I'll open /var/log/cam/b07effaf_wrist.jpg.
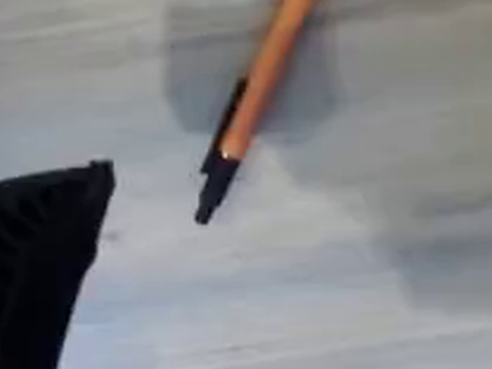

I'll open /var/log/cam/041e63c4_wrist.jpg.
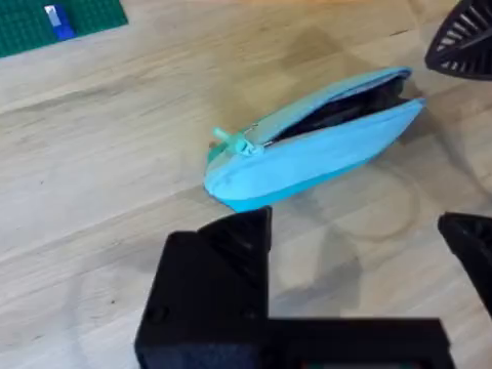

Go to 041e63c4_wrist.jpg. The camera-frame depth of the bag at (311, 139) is 32 centimeters.
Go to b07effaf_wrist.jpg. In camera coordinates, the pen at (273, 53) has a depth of 35 centimeters.
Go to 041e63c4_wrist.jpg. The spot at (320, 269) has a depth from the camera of 39 centimeters.
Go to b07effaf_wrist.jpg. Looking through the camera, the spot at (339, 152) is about 37 centimeters away.
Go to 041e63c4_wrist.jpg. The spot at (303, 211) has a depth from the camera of 40 centimeters.
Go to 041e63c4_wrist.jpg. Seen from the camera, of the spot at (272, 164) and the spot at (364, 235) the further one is the spot at (364, 235).
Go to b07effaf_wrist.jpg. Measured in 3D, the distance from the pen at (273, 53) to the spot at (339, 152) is 5 centimeters.
